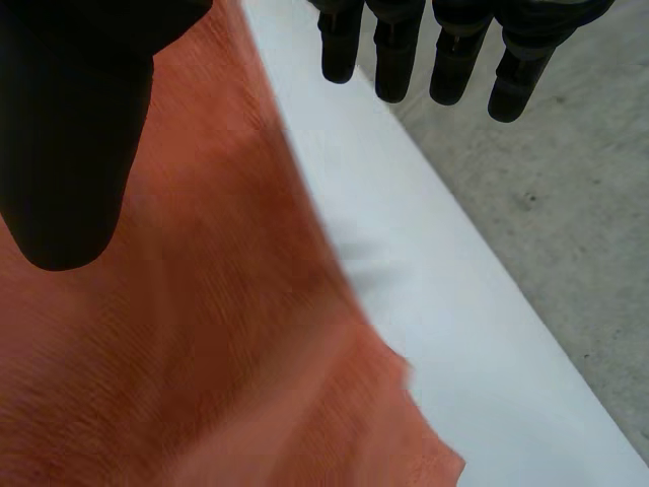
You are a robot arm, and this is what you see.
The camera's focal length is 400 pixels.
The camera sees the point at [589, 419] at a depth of 0.42 m.
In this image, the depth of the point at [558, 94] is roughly 0.46 m.
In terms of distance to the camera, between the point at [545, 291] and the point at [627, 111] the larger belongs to the point at [545, 291].
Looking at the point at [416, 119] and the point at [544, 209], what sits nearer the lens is the point at [544, 209].
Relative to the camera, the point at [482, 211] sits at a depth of 0.53 m.
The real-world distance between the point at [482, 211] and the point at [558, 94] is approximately 0.16 m.
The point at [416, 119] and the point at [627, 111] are 0.25 m apart.
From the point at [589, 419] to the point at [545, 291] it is 0.14 m.
